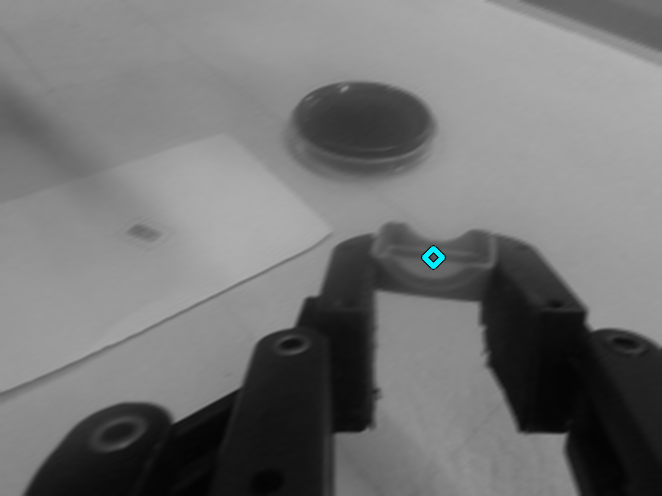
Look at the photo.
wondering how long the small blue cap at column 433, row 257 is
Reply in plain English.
I'd say 23 millimetres.

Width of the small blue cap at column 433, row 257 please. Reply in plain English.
Looks like 11 millimetres.

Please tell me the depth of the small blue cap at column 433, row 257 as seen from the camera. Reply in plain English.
The depth is 85 millimetres.

